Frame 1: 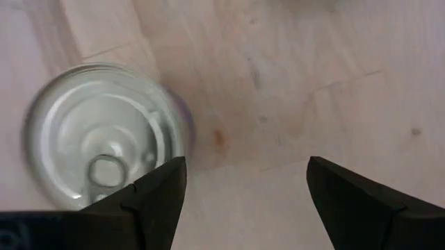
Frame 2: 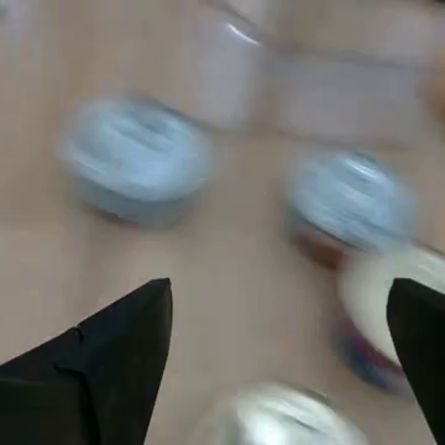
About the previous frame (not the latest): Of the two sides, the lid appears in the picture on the left.
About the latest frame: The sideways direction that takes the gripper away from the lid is right.
